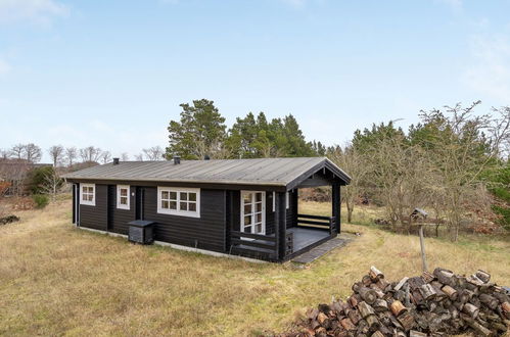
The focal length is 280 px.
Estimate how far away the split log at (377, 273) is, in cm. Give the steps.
Endpoints: (371, 266), (383, 279)
True size ~ 30.7 cm
Apparent size = sqrt((383 - 371)**2 + (279 - 266)**2) = 18 px
Distance = focal length * true size / apparent size = 280 * 30.7 / 18 = 477.6 cm
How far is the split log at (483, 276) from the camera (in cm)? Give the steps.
Endpoints: (476, 271), (490, 280)
True size ~ 27.7 cm
Apparent size = sqrt((490 - 476)**2 + (280 - 271)**2) = 17 px
Distance = focal length * true size / apparent size = 280 * 27.7 / 17 = 456.2 cm
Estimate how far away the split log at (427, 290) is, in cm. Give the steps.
Endpoints: (423, 284), (432, 298)
True size ~ 25.8 cm
Apparent size = sqrt((432 - 423)**2 + (298 - 284)**2) = 17 px
Distance = focal length * true size / apparent size = 280 * 25.8 / 17 = 424.9 cm
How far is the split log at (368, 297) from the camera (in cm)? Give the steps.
Endpoints: (359, 289), (375, 301)
True size ~ 31.0 cm
Apparent size = sqrt((375 - 359)**2 + (301 - 289)**2) = 20 px
Distance = focal length * true size / apparent size = 280 * 31.0 / 20 = 434.0 cm
